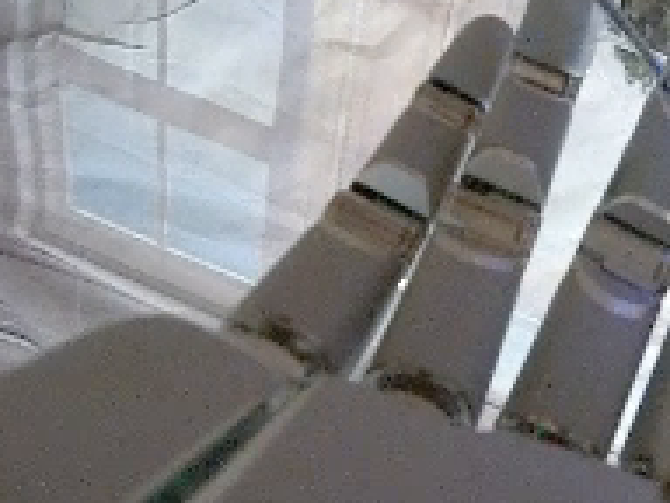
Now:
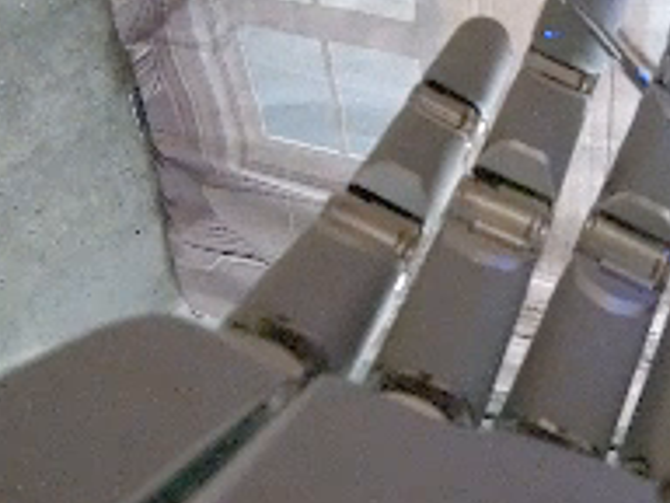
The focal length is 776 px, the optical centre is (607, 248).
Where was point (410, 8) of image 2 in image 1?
[268, 112]
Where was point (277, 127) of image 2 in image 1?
[85, 200]
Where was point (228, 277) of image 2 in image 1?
out of view
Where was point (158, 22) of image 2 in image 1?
out of view
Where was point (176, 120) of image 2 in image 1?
out of view
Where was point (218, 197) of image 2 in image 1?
out of view
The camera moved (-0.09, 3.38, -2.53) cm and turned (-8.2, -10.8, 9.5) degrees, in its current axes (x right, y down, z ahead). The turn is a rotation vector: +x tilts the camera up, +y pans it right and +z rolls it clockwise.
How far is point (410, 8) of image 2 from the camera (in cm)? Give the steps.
In image 1: (268, 112)
Lens distortion: small, but non-square pixels can throw off triangulation
Depth by eye: about 62.5 cm
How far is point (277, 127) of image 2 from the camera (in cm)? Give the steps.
In image 1: (85, 200)
Lens distortion: small, but non-square pixels can throw off triangulation
Depth by eye: about 73.3 cm
